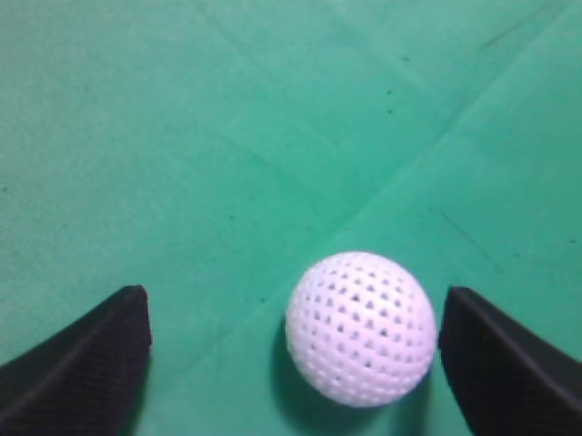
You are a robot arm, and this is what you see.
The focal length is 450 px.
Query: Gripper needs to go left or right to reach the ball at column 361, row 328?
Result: I'd say right.
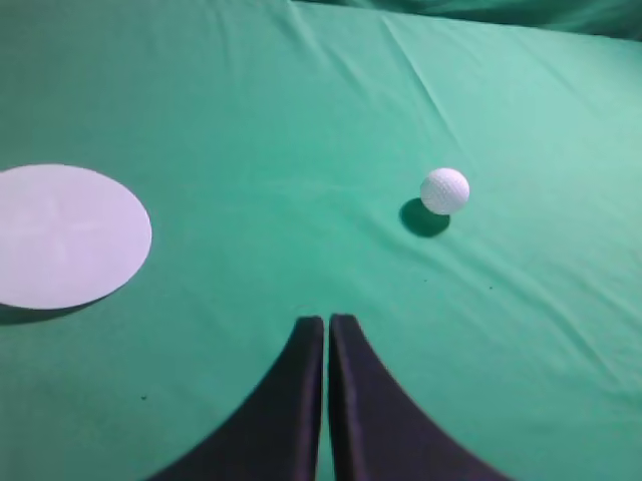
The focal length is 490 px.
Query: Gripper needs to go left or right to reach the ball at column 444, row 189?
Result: I'd say right.
